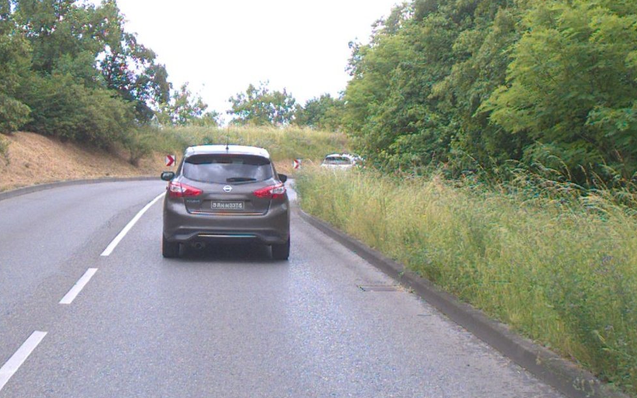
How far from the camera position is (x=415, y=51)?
2840cm

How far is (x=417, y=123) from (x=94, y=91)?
29718 millimetres

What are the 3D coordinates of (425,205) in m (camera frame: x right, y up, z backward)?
(1.45, -0.08, -14.51)

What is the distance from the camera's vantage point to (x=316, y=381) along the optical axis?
279 inches

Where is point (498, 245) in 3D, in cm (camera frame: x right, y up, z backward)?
(168, -41, -1006)

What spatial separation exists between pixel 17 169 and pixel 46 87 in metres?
9.78

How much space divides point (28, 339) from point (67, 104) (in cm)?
4060

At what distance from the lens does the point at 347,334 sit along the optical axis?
29.2 ft

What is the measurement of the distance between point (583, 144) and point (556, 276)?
8.43 m

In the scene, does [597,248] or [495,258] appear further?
[495,258]

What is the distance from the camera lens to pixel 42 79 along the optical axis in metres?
49.6

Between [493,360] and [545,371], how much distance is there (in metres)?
0.51

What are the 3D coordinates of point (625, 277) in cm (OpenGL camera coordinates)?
(182, -44, -647)

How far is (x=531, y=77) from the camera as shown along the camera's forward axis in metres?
13.7

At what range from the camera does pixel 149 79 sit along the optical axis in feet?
194

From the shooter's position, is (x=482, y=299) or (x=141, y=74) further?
(x=141, y=74)

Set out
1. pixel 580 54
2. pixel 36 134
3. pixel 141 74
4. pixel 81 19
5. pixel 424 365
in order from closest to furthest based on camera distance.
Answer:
pixel 424 365, pixel 580 54, pixel 36 134, pixel 81 19, pixel 141 74

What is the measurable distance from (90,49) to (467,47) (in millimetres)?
32891

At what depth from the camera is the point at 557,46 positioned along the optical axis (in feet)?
42.8

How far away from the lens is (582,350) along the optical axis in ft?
24.0

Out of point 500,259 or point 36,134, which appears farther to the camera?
point 36,134

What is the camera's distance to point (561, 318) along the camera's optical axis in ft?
24.7

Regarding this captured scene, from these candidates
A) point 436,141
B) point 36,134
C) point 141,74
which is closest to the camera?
point 436,141
